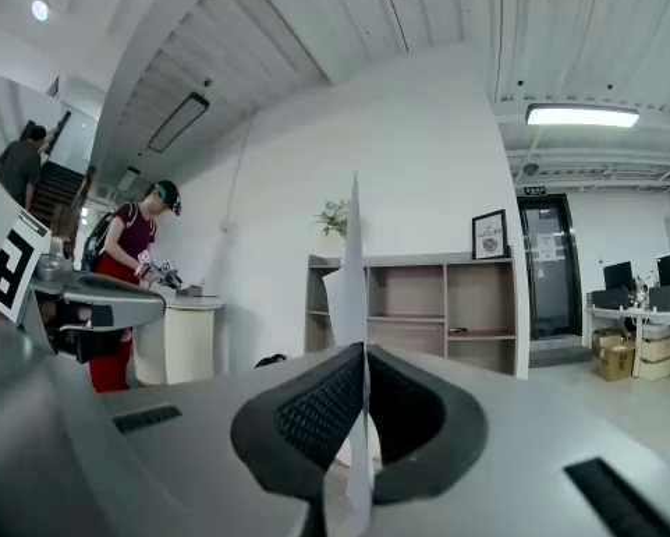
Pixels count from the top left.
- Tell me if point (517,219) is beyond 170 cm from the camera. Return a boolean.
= False
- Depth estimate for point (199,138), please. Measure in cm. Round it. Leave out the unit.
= 227
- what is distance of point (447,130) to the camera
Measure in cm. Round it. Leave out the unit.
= 90
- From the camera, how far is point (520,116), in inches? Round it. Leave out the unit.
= 51
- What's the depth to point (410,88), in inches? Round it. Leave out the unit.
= 41
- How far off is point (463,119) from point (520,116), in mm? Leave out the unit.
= 1390
